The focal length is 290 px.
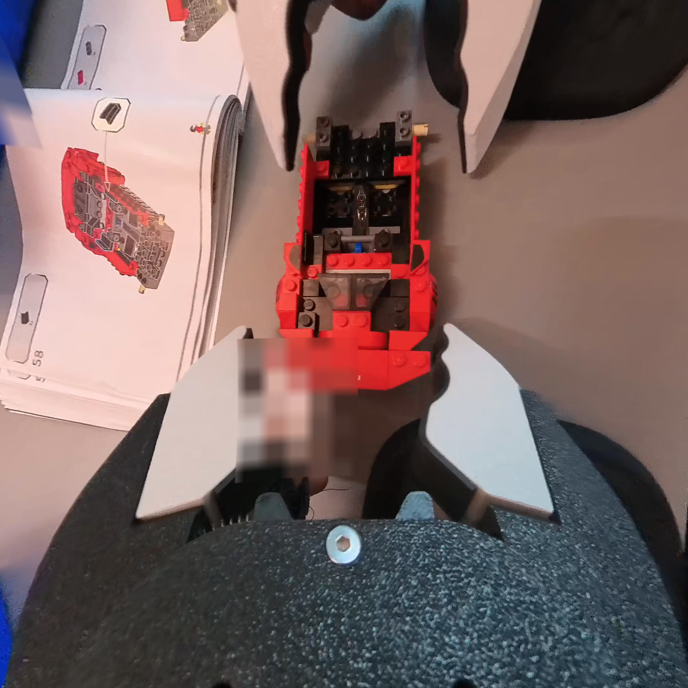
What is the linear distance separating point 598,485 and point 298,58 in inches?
6.93

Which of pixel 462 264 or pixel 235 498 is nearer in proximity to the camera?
pixel 235 498

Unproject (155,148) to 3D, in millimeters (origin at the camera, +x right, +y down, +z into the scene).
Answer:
(-99, -103, 152)

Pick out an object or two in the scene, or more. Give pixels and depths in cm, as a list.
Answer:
- open instruction booklet (111, 242): 16.8 cm
- lego car (357, 238): 14.0 cm
- grey table (558, 260): 14.0 cm

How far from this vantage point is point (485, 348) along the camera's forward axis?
142 millimetres

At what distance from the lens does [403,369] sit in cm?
11.6

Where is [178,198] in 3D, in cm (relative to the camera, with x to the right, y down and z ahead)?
(-8.9, -7.8, 15.5)

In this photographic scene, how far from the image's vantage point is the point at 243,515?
0.071 meters

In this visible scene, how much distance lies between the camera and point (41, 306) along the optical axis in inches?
6.91

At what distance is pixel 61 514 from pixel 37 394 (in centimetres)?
7.1

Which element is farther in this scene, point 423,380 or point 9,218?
point 9,218

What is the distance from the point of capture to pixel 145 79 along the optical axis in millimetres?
178

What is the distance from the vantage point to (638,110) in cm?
14.1

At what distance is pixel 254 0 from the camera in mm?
107

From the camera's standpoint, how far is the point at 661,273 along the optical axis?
5.27 inches

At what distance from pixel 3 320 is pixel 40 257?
0.046 metres

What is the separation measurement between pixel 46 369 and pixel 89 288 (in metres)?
0.055

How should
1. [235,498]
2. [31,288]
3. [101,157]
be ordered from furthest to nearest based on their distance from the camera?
1. [31,288]
2. [101,157]
3. [235,498]
